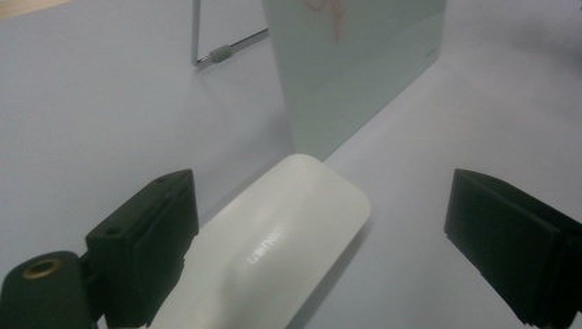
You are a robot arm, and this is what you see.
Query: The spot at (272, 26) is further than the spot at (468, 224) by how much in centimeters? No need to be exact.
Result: 6 cm.
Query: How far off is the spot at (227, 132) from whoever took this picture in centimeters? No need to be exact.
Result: 23 cm.
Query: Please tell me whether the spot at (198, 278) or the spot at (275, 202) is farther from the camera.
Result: The spot at (275, 202).
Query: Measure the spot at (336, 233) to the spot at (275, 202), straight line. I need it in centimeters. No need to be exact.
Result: 4 cm.
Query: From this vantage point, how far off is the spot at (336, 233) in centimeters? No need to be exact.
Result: 18 cm.
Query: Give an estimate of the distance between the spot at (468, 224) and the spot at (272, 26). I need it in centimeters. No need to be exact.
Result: 12 cm.
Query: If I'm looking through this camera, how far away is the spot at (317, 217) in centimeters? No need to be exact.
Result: 19 cm.
